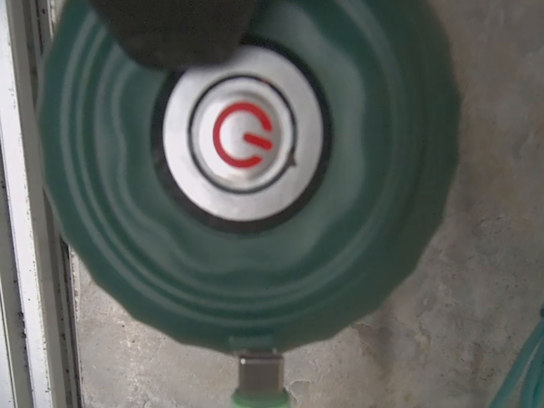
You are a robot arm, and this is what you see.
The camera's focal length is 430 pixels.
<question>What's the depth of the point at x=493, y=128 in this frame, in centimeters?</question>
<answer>Its depth is about 18.5 centimeters.</answer>
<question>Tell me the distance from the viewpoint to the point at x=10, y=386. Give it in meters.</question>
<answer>It's about 0.189 meters away.</answer>
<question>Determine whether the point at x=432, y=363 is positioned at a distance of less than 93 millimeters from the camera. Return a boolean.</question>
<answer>false</answer>
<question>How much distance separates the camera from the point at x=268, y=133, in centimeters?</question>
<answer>7.1 centimeters, roughly.</answer>
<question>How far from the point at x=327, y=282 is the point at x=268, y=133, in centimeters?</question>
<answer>Roughly 2.6 centimeters.</answer>
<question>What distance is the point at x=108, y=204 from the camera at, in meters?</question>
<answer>0.073 meters from the camera.</answer>
